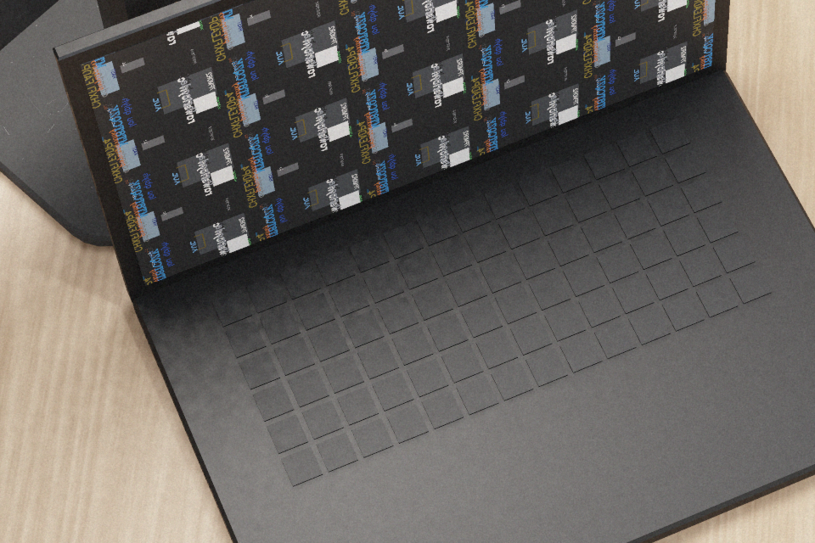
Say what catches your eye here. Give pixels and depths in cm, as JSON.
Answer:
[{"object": "laptop", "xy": [456, 263], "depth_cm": 133.2}]

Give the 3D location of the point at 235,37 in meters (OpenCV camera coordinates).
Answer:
(-0.079, -0.107, 1.192)

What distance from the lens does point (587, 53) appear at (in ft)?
4.317

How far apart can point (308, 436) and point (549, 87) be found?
21.7cm

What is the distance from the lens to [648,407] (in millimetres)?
1295

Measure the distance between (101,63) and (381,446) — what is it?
25.0cm

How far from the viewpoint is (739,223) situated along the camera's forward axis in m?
1.339

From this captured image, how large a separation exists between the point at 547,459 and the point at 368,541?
0.320 ft

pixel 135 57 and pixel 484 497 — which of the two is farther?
pixel 484 497

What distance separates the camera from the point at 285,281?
1.330m

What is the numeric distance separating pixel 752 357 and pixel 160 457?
30.1 cm

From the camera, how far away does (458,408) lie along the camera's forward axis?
129.6 cm

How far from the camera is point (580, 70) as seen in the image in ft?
4.350

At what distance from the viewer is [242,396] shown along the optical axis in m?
1.303

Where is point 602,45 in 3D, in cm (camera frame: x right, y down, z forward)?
(9.9, -11.5, 131.6)

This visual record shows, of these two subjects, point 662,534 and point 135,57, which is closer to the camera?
point 135,57

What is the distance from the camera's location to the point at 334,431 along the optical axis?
4.243 ft
